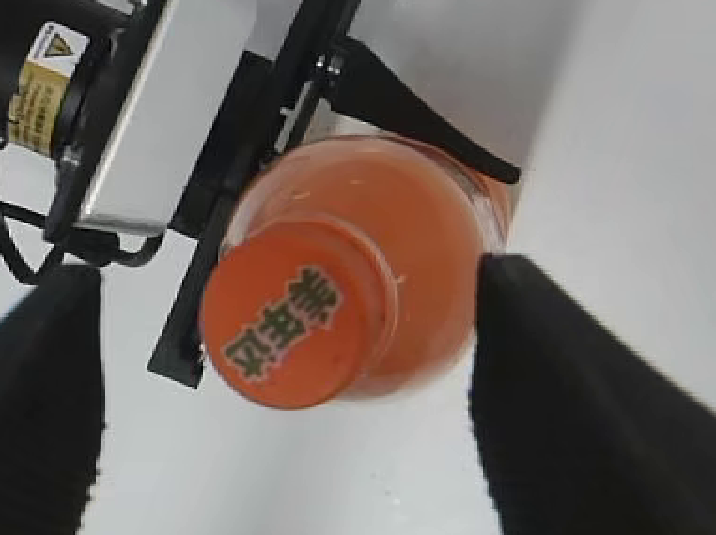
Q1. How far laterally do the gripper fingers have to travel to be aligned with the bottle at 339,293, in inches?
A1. right by 0.4

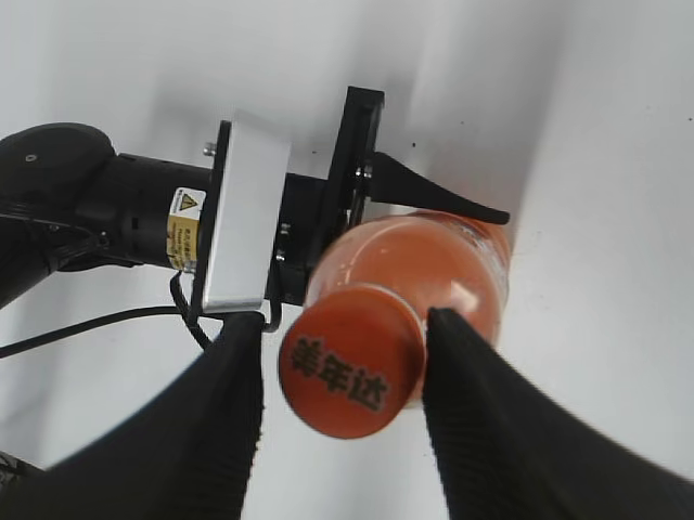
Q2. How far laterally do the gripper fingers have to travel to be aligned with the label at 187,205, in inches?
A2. left by 3.4

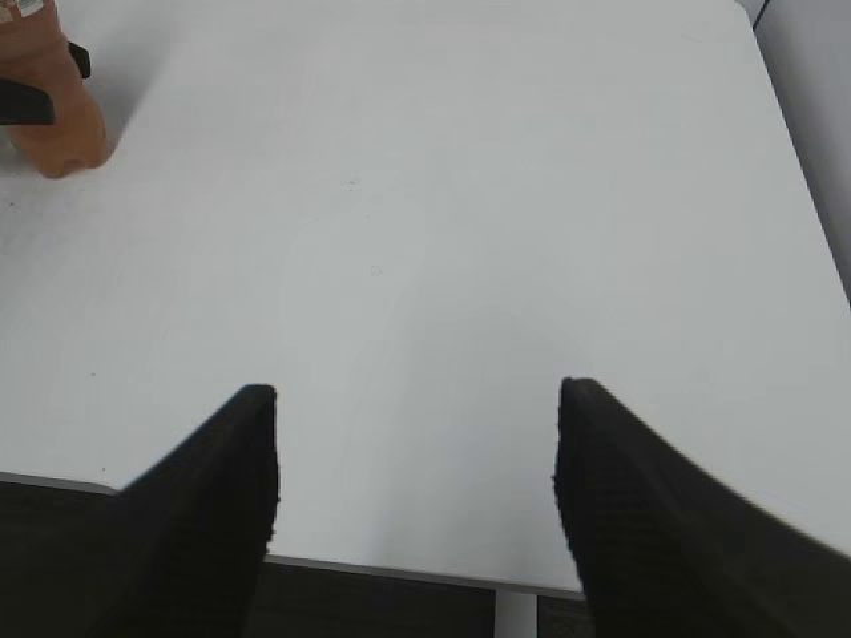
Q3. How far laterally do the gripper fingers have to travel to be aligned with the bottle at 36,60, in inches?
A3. left by 9.0

